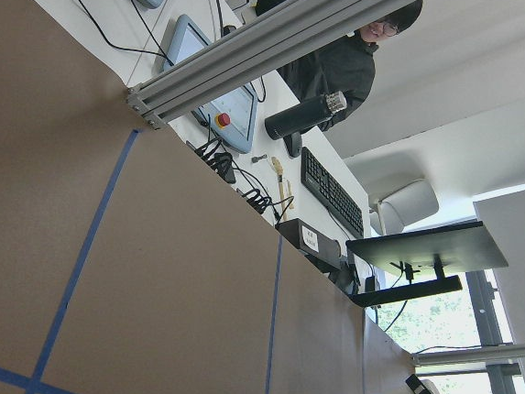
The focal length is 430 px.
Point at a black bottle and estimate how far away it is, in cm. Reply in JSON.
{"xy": [315, 110], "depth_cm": 113.2}
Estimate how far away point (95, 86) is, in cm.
57.7
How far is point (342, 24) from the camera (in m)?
0.48
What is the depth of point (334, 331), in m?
0.96
